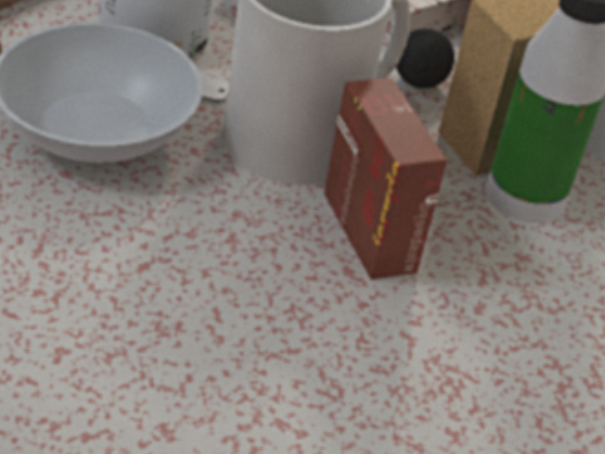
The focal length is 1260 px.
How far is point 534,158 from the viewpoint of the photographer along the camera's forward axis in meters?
0.72

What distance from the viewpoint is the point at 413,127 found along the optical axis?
664 millimetres

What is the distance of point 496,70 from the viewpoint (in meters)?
0.73

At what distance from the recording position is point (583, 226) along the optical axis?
75.2 centimetres

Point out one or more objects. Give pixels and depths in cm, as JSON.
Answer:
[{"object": "bottle", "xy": [554, 103], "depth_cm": 69.1}, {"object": "box", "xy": [382, 178], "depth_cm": 65.6}, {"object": "ball", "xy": [426, 59], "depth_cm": 80.8}]

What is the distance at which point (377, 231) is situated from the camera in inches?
26.47

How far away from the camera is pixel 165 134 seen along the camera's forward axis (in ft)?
2.32

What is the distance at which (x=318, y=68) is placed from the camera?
68.9 cm

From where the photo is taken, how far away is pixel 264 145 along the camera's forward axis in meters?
0.73
